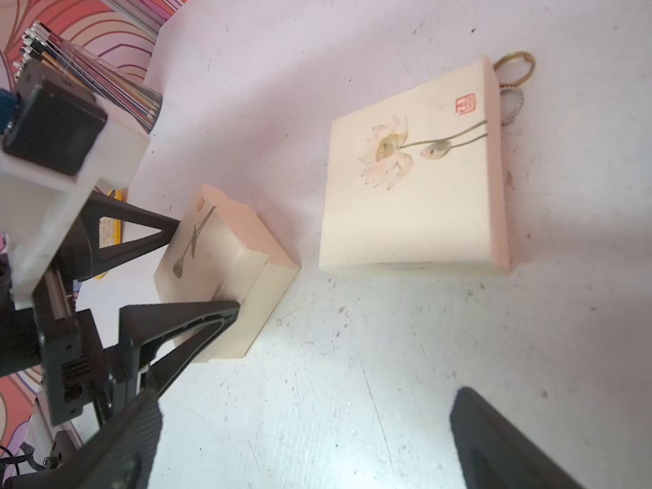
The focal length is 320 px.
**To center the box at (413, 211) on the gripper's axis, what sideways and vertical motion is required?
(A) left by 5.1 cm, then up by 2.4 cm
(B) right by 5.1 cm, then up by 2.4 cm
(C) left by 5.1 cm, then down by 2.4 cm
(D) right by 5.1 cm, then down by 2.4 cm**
B

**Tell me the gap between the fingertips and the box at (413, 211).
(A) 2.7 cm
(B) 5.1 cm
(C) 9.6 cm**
C

